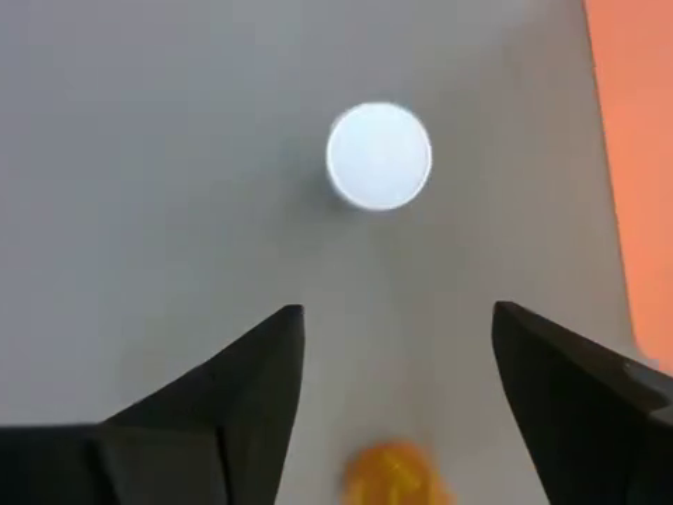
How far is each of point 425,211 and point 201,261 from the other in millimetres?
86

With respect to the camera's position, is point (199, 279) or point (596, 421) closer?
point (596, 421)

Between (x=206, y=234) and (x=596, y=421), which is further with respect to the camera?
(x=206, y=234)

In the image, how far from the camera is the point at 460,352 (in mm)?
176

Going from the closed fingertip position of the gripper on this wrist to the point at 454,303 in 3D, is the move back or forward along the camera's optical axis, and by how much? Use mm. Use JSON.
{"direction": "forward", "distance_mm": 67}

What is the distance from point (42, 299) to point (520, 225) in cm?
18.1

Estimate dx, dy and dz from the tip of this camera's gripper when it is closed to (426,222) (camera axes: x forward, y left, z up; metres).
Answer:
(0.066, -0.018, 0.029)

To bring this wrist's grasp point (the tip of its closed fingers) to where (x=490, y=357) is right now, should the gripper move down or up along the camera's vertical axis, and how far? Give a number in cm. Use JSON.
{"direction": "down", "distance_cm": 2.4}

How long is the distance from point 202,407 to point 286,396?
2.9 cm

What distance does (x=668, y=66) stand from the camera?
6.91 inches

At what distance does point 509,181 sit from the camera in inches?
6.90

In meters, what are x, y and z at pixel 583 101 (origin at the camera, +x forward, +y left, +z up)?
(0.176, -0.100, 0.061)

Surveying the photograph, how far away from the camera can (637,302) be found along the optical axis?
0.178 meters

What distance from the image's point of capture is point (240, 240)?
0.172m

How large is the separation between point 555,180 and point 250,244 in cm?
12.2

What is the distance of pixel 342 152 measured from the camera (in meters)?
0.113

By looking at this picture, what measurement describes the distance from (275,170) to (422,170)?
0.236 ft

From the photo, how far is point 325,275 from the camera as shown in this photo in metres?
0.173

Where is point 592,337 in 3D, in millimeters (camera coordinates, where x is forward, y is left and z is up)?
(178, -104, -35)

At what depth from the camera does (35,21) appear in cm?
16.7

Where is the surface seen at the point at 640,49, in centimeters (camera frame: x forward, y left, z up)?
(17.5, -12.3, 8.2)

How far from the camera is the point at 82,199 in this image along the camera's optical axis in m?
0.169

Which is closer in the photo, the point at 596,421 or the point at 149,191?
the point at 596,421

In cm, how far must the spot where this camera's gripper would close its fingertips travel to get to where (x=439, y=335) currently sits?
7.2

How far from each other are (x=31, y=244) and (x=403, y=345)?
5.54 inches
